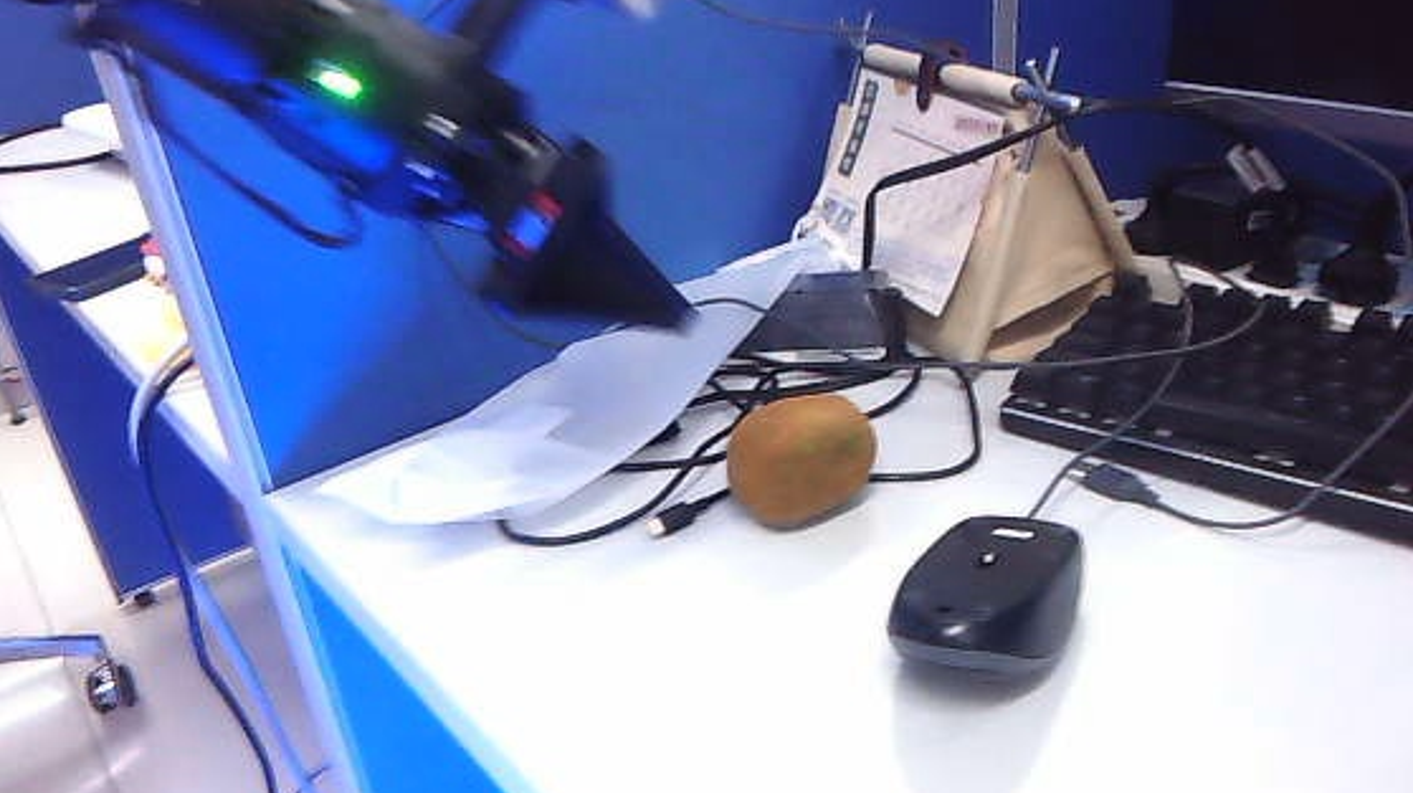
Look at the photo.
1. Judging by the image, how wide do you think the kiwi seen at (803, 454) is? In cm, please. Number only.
7
